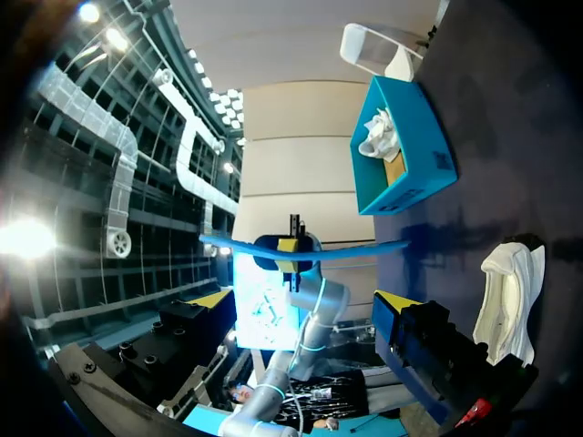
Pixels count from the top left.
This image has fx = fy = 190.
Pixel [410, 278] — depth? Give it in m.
0.54
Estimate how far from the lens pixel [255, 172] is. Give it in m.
2.28
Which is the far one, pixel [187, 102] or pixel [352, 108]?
pixel [187, 102]
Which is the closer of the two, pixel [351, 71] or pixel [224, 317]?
pixel [224, 317]
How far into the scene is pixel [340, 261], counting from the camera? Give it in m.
1.93
